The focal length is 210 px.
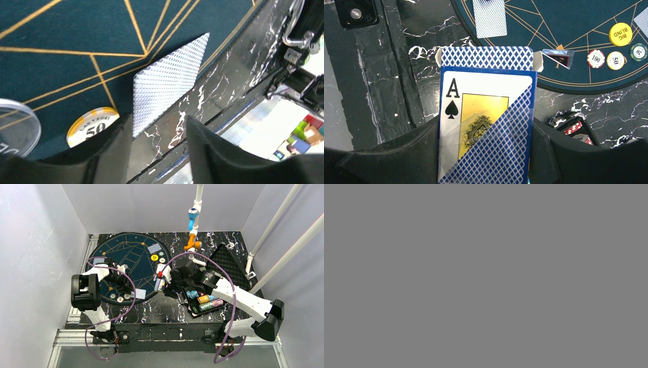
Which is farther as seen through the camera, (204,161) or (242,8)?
(242,8)

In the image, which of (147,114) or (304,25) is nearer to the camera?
(147,114)

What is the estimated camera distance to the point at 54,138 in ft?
0.429

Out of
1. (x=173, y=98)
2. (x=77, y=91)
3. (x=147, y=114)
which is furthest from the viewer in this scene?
(x=173, y=98)

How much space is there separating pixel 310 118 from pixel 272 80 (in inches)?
112.69

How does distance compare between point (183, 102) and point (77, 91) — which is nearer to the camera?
point (77, 91)

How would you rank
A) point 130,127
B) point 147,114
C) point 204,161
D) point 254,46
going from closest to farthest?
1. point 204,161
2. point 130,127
3. point 147,114
4. point 254,46

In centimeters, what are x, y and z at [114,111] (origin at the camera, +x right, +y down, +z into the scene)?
(-3.5, 1.4, 15.4)

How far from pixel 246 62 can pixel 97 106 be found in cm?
24.0

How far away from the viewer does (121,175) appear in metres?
0.113

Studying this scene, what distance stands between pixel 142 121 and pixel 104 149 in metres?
0.102

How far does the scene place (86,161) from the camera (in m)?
0.065

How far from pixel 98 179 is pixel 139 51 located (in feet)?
0.274

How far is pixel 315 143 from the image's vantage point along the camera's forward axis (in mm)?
2588

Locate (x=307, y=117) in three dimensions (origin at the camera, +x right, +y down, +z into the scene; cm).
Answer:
(198.4, 34.3, 279.0)

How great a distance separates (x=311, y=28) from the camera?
319 millimetres

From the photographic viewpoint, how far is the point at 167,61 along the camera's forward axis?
0.505 feet

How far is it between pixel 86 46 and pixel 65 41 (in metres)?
0.012

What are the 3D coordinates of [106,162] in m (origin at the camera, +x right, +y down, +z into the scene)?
(-0.022, 0.028, 0.083)

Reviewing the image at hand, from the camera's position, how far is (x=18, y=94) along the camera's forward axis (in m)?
0.097

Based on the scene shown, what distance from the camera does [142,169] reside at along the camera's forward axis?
294mm

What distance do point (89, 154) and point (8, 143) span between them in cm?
6.2

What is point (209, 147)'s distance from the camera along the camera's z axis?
85 mm
